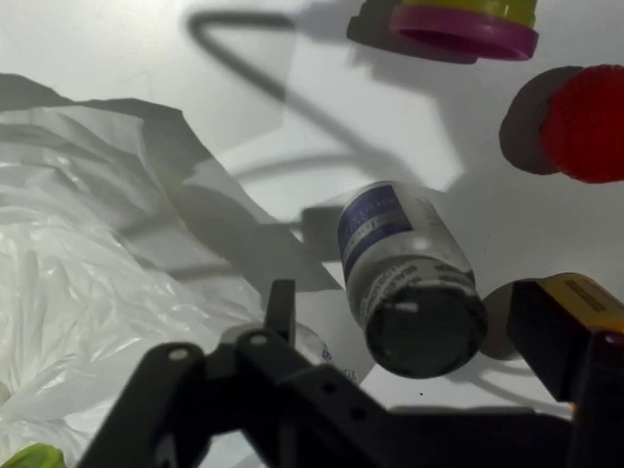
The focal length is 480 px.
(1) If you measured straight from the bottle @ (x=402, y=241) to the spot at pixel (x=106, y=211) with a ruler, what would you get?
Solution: About 10.1 cm.
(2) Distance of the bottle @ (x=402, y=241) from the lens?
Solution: About 16.8 cm.
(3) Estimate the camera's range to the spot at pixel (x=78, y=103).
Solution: About 20.2 cm.
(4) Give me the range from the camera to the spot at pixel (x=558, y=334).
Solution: About 13.2 cm.
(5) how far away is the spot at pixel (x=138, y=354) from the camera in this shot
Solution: About 25.0 cm.
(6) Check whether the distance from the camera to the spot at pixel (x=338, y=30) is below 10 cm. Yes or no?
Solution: No.
